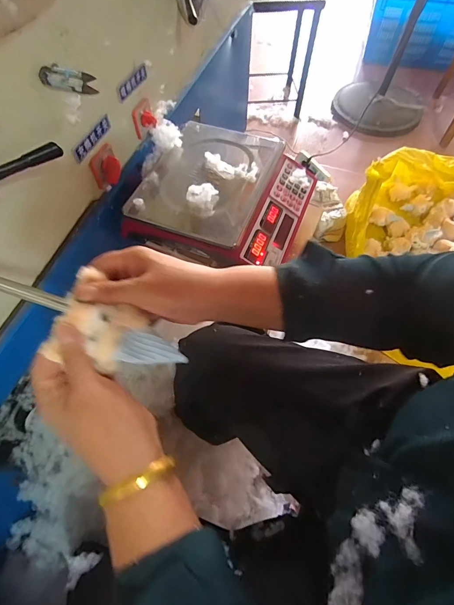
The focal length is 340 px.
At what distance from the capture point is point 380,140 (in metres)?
1.533

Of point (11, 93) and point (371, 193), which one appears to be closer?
point (11, 93)

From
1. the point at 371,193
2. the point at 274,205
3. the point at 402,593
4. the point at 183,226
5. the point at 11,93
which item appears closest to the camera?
the point at 402,593

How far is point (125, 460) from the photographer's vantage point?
25.6cm

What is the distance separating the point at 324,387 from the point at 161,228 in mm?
378

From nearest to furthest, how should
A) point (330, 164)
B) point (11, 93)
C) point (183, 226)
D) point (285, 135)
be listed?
1. point (11, 93)
2. point (183, 226)
3. point (330, 164)
4. point (285, 135)

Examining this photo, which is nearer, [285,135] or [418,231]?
[418,231]

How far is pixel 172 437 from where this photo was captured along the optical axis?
753mm

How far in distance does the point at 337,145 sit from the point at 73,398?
1.567 m

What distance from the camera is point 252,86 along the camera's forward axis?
5.318ft

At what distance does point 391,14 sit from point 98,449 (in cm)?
219.4

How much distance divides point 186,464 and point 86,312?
0.565 m

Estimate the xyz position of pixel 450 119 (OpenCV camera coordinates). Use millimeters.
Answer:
(1062, -877, 1556)

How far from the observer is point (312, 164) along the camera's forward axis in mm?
1355

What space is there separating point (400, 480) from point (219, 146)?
2.126 ft

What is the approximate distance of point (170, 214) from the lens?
2.022 ft

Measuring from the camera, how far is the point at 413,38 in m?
1.640

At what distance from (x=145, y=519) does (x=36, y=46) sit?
0.519 m

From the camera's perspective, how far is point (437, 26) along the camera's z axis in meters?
1.562

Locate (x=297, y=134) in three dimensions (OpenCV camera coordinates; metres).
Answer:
(0.319, -0.770, 1.511)

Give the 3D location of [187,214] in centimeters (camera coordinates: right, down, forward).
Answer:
(-7.1, -16.1, 61.0)

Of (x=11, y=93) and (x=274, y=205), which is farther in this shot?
(x=274, y=205)

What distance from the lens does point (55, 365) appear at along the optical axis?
0.281m
